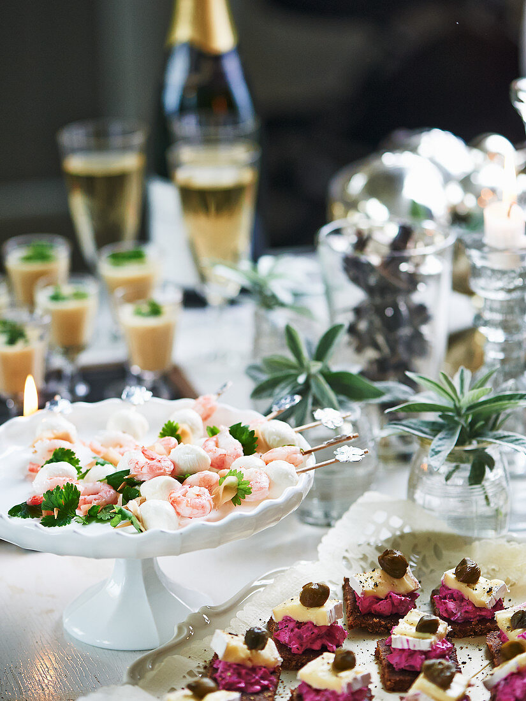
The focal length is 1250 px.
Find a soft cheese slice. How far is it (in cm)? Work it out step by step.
Location: (331, 678)
Edge pixels: (299, 670), (370, 682)
Span in pixels = √((370 − 299)² + (682 − 670)²) = 72 px
Real span ≈ 3.9 cm
Depth = focal length × real span / span in pixels = 1250 × 3.9 / 72 = 67.7 cm
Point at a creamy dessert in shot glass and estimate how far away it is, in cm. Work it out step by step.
Location: (149, 327)
Edge pixels: (147, 372), (154, 290)
Span in pixels = √((154 − 147)² + (372 − 290)²) = 82 px
Real span ≈ 7.1 cm
Depth = focal length × real span / span in pixels = 1250 × 7.1 / 82 = 108.2 cm
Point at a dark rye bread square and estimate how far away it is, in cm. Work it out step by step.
Location: (400, 675)
Edge pixels: (380, 670), (460, 666)
Span in pixels = √((460 − 380)² + (670 − 666)²) = 80 px
Real span ≈ 4.4 cm
Depth = focal length × real span / span in pixels = 1250 × 4.4 / 80 = 68.8 cm
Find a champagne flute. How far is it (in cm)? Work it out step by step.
Location: (216, 195)
Edge pixels: (211, 120), (222, 306)
Span in pixels = √((222 − 211)² + (306 − 120)²) = 186 px
Real span ≈ 17.1 cm
Depth = focal length × real span / span in pixels = 1250 × 17.1 / 186 = 114.9 cm
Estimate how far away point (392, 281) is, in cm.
91.7
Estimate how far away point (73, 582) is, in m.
0.825
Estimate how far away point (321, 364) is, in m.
0.874
